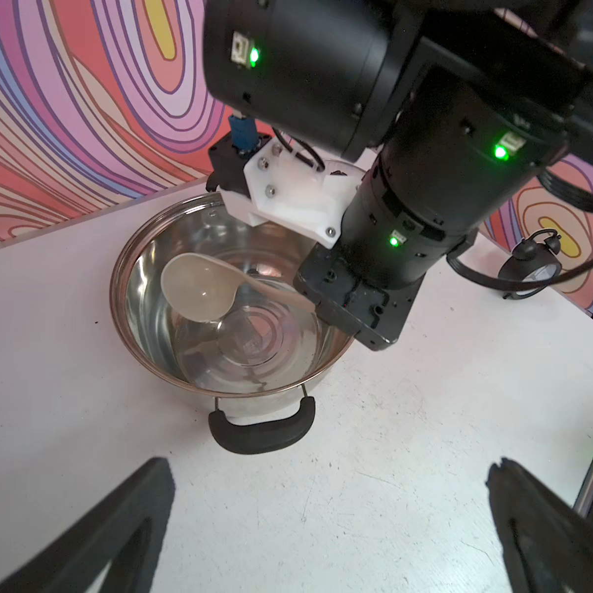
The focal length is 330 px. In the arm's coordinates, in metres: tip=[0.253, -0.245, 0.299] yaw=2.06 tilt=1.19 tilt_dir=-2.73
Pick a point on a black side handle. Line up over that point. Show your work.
Black side handle: pixel (261, 436)
Spot straight below the gripper: (276, 561)
Error right in the picture ≈ -0.025 m
Error up in the picture ≈ 0.063 m
Picture right, in the arm's axes = (cos(yaw), sin(yaw)) = (cos(2.06), sin(2.06)) = (-0.470, 0.883)
Picture up, in the arm's axes = (-sin(yaw), cos(yaw)) = (-0.883, -0.470)
Move = error right × picture right + error up × picture up = -0.025 × (-0.470, 0.883) + 0.063 × (-0.883, -0.470) = (-0.044, -0.052) m
New position = tip + move = (0.253, -0.245) + (-0.044, -0.052) = (0.209, -0.297) m
Distance to move = √((-0.044)² + (-0.052)²) = 0.068 m
Lined up already (within 0.02 m)? 0.068 ≥ 0.02, so no
